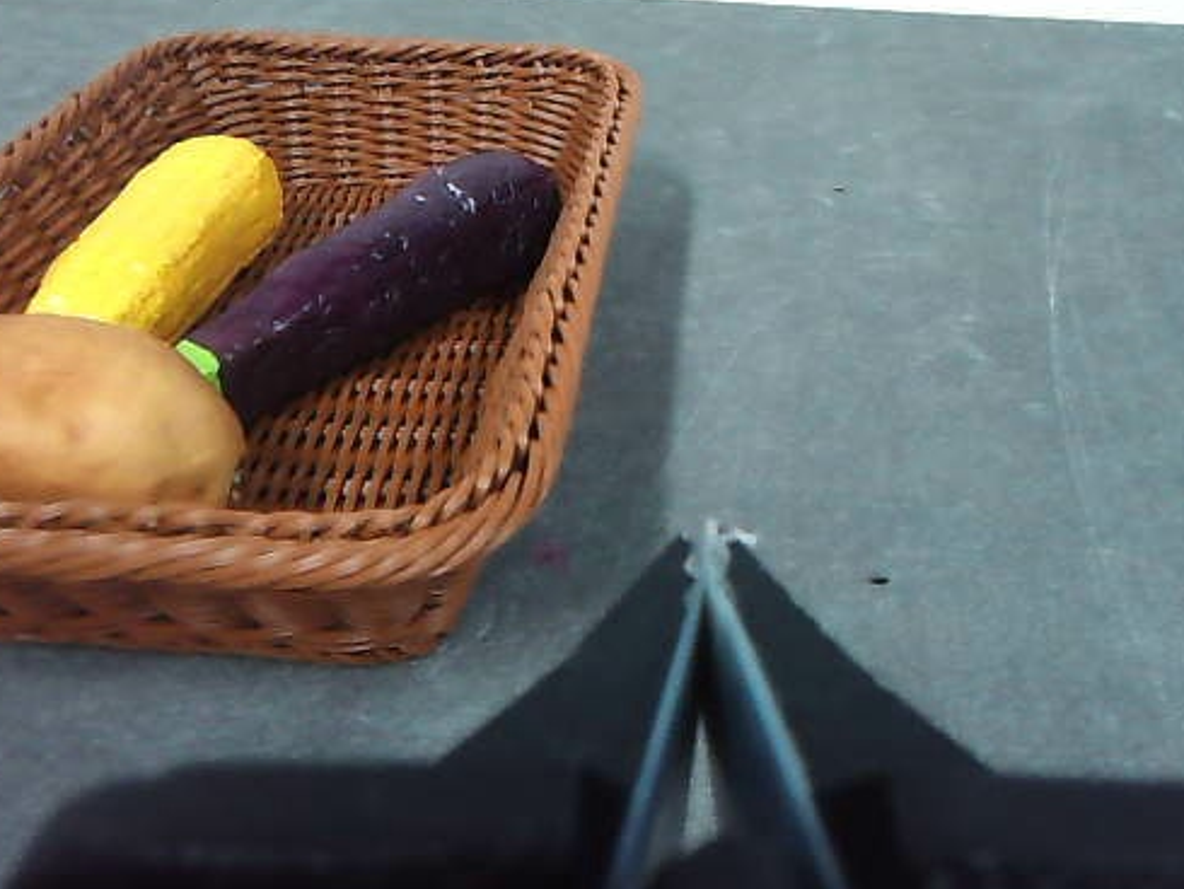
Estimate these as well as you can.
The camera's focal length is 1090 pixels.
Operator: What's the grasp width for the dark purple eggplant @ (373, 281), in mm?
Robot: Somewhere near 40mm.
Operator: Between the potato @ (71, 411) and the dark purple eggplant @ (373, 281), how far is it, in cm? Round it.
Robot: Estimated: 11cm.
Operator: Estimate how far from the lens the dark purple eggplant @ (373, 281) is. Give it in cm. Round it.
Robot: Approximately 33cm.
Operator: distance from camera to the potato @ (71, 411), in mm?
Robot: I'd estimate 233mm.
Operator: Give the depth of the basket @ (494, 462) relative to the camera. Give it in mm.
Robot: It's 226mm away.
